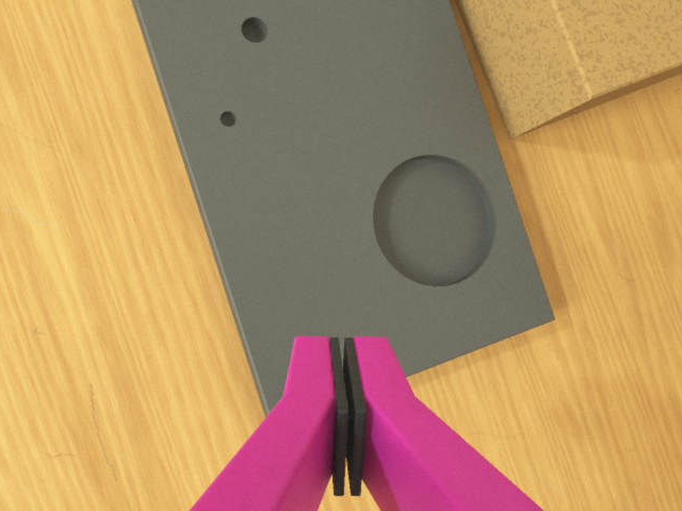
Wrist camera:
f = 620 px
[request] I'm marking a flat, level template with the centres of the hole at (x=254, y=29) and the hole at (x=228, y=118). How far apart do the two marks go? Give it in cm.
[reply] approx. 3.1 cm
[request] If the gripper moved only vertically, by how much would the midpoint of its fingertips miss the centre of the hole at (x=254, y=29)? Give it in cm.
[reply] approx. 10.3 cm
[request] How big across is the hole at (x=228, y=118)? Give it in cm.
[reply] approx. 0.5 cm
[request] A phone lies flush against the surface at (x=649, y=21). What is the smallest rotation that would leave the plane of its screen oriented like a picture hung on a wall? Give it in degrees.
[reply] approx. 90 deg
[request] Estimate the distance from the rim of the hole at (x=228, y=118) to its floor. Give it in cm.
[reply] approx. 0.3 cm
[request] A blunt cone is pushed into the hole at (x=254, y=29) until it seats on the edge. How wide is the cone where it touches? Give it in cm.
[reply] approx. 0.9 cm
